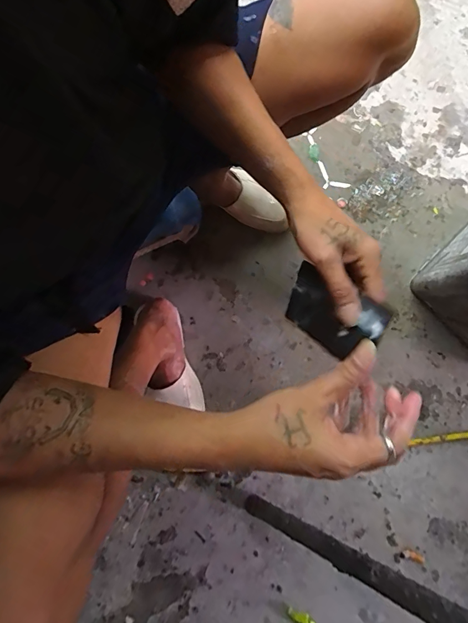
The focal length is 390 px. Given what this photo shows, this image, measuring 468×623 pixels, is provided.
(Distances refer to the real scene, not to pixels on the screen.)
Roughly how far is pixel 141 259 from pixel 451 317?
60.3 cm

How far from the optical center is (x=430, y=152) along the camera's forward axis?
745mm

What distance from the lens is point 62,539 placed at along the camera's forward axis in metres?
0.37

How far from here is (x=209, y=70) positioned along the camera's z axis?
13.47 inches

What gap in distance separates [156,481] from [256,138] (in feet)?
2.10

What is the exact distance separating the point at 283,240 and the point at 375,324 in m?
0.45

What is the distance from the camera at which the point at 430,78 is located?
74.7 centimetres

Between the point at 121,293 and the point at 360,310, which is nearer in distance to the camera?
the point at 360,310

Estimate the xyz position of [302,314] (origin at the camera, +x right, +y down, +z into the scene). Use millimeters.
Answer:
(73, 0, 409)

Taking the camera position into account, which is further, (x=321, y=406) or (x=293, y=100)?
(x=293, y=100)

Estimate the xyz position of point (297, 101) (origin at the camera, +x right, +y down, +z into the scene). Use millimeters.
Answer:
(78, -261, 433)

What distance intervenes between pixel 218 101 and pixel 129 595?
2.622 ft

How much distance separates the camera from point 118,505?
0.43 metres

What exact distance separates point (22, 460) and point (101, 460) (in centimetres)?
5.5

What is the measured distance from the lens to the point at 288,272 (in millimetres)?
771

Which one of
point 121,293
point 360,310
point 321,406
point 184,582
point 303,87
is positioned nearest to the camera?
point 321,406

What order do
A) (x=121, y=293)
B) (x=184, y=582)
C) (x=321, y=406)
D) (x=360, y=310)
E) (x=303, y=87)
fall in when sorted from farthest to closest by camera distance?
1. (x=184, y=582)
2. (x=121, y=293)
3. (x=303, y=87)
4. (x=360, y=310)
5. (x=321, y=406)

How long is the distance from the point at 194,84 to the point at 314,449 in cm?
33.3

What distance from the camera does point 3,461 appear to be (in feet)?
1.07

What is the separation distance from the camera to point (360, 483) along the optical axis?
759 mm

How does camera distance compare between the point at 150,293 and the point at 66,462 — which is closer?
the point at 66,462

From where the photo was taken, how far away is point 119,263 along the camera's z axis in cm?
48.0

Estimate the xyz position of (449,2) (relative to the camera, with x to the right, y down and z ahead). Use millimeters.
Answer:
(509, -729, 745)
